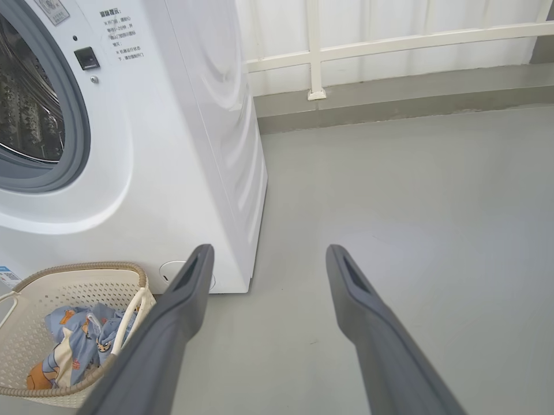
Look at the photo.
[request] What's the depth to point (x=47, y=327)?
[1] 51.2 cm
[2] 74.0 cm
[3] 35.4 cm
[4] 106.8 cm
[reply] 1
[request] Tell me the distance from the viewpoint to point (x=32, y=200).
[1] 44.1 cm
[2] 67.6 cm
[3] 28.8 cm
[4] 18.8 cm
[reply] 1
[request] What's the distance to point (x=530, y=125) from the camera position?
[1] 28.3 cm
[2] 87.5 cm
[3] 41.3 cm
[4] 60.1 cm
[reply] 2
